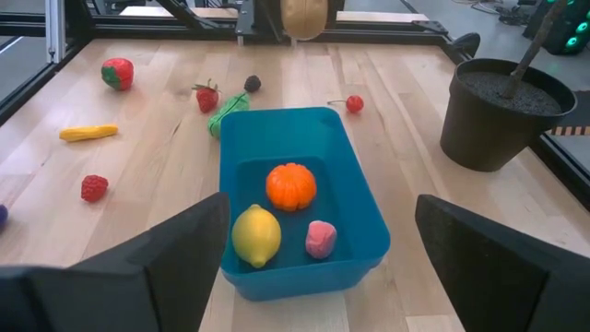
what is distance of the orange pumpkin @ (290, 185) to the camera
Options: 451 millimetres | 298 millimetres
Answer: 298 millimetres
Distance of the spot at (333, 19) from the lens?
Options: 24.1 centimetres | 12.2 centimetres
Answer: 24.1 centimetres
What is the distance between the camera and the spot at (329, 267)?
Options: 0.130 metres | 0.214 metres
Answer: 0.214 metres
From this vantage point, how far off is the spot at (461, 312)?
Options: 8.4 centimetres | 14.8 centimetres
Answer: 8.4 centimetres
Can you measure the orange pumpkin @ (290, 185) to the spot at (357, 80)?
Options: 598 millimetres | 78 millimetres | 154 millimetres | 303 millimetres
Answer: 303 millimetres
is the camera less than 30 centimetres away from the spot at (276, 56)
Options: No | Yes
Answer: No
